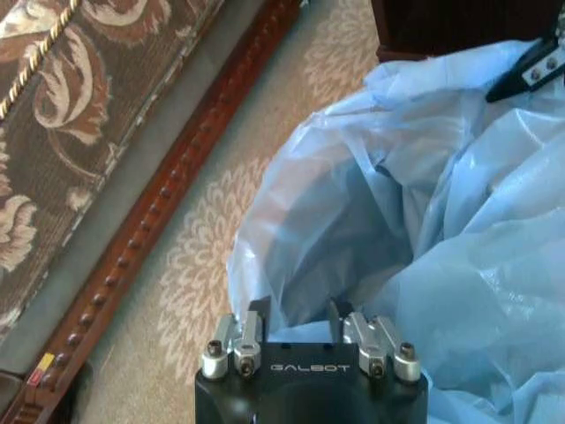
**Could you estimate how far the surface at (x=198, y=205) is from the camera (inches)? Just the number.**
33.1

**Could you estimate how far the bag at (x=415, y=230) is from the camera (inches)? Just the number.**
9.9

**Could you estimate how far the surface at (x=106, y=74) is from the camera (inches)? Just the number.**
20.4

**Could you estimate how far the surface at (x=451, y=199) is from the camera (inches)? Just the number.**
8.7

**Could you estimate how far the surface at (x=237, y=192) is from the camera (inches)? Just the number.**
30.4

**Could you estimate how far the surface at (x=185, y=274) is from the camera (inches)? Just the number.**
29.3

